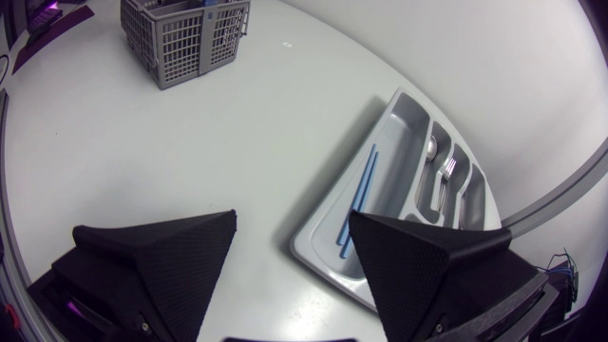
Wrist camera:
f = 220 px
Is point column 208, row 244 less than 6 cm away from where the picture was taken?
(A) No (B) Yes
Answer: A
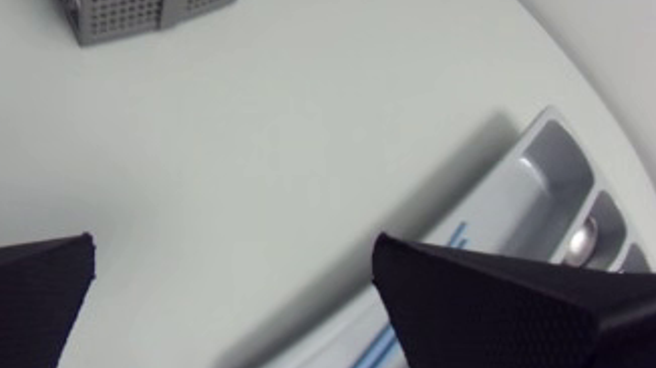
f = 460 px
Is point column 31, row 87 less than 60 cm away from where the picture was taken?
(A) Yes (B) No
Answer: A
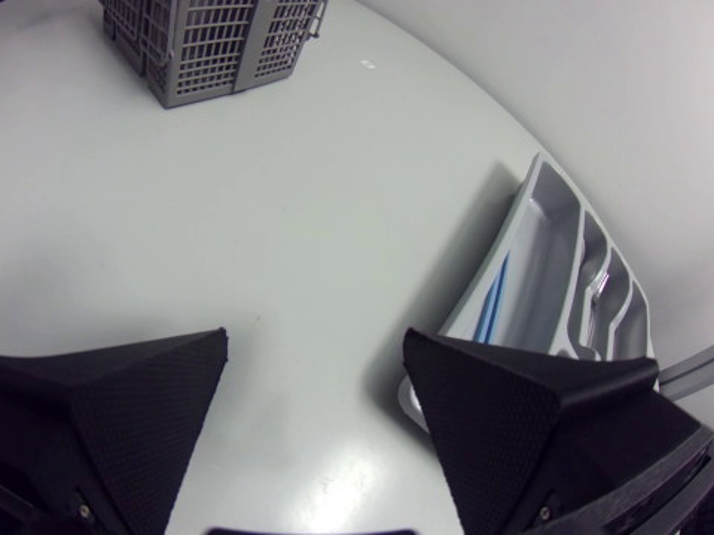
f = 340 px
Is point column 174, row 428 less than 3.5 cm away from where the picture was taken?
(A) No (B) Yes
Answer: A
